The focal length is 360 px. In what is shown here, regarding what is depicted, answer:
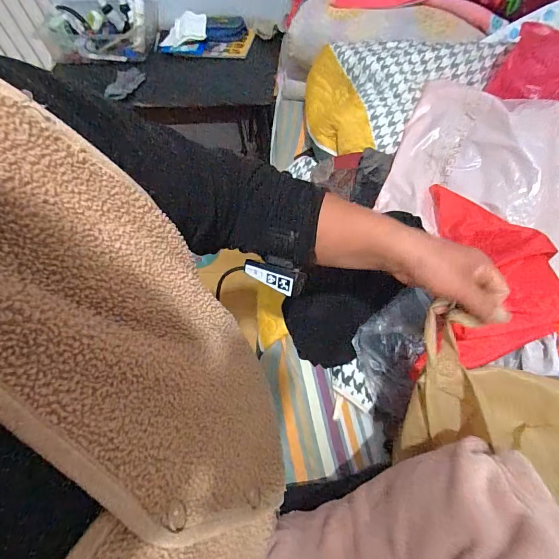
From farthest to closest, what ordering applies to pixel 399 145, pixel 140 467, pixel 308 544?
pixel 399 145 → pixel 308 544 → pixel 140 467

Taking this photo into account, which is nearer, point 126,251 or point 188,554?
point 126,251

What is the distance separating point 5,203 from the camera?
0.536 ft

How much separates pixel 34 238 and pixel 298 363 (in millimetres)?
535

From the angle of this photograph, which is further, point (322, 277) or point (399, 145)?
point (399, 145)

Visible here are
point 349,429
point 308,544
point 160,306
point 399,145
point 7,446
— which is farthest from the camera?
point 399,145

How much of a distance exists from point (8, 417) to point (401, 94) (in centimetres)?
85.7

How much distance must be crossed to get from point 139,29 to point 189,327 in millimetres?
1626

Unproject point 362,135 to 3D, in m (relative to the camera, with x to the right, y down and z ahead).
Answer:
(0.186, -0.318, 0.774)

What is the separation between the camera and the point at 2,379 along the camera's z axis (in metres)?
0.148

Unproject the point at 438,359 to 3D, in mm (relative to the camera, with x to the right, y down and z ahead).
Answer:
(177, 88, 389)

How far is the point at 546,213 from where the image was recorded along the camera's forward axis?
2.060 ft

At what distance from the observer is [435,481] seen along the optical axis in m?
0.332

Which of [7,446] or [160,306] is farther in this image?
[160,306]

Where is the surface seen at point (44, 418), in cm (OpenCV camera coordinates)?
(-9.4, 5.6, 15.8)

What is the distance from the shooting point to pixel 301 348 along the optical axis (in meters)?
0.659

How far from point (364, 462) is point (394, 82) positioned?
756 millimetres

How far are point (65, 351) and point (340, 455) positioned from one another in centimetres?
51.7

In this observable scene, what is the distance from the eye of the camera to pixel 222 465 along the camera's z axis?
25.1 centimetres

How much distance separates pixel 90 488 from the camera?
171 millimetres

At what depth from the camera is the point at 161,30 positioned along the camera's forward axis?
1.556 m

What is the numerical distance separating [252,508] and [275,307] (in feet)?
1.499

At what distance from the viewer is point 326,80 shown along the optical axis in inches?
34.44
